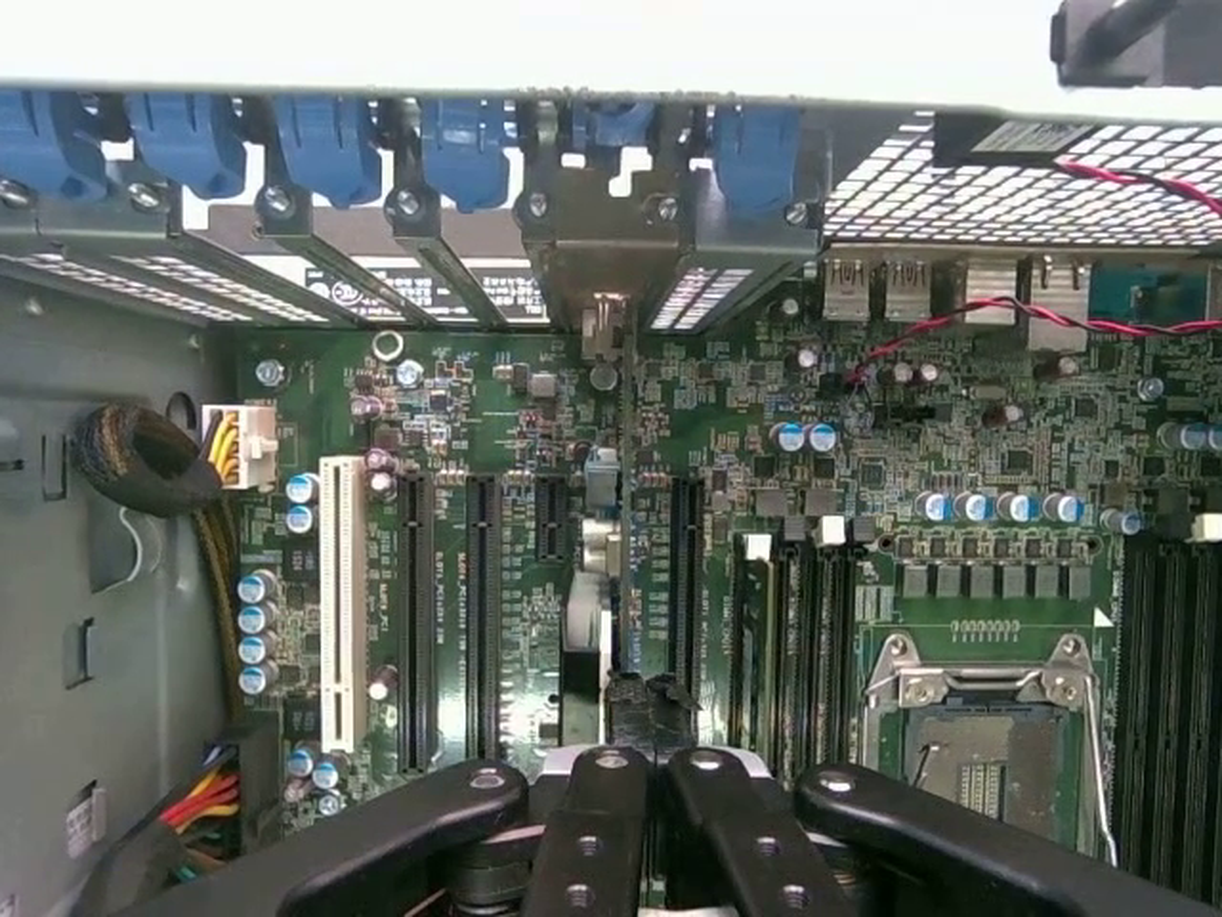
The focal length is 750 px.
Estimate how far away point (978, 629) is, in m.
0.23
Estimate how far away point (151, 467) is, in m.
0.18
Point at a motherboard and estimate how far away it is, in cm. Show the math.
Location: (867, 558)
Edges: (243, 543), (1130, 576)
Size in pixels = sqrt((1130 - 243)**2 + (576 - 543)**2) = 888 px
Actual size ~ 27.5 cm
Distance = focal length * actual size / size in pixels = 750 * 27.5 / 888 = 23.2 cm
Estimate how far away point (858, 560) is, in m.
0.23
